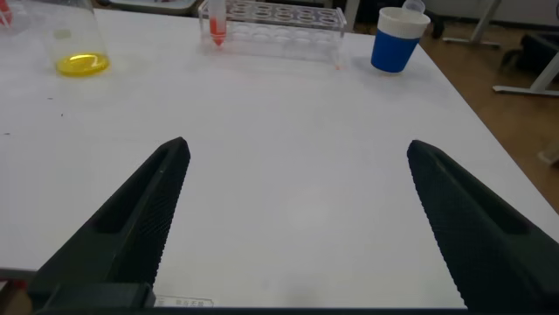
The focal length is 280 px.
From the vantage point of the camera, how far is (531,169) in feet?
4.729

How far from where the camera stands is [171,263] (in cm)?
22.5

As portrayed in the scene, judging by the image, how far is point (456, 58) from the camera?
2416 millimetres

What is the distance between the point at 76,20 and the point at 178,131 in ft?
0.682

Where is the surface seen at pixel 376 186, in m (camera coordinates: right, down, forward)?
(0.106, 0.028, 0.303)

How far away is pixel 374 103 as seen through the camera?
42.1 cm

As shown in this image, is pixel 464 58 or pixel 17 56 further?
pixel 464 58

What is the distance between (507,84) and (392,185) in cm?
251.8

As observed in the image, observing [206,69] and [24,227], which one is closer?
[24,227]

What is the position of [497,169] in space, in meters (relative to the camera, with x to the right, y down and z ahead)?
(0.265, 0.011, 0.338)

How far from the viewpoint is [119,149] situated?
1.024ft

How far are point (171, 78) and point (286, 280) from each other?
1.130 ft

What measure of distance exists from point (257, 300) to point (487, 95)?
2384 mm

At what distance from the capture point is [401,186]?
30.5 cm

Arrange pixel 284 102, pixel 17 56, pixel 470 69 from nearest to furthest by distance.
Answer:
pixel 284 102, pixel 17 56, pixel 470 69

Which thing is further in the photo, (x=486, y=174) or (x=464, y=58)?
(x=464, y=58)

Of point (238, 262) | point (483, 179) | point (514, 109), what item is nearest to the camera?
point (238, 262)

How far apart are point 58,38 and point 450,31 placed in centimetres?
349.1

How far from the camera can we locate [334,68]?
1.621ft

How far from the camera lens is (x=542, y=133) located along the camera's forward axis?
168.5cm

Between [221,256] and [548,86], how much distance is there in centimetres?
300.5

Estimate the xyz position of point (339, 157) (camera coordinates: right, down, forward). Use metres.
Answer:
(0.073, -0.004, 0.332)

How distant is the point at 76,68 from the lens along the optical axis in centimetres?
39.9
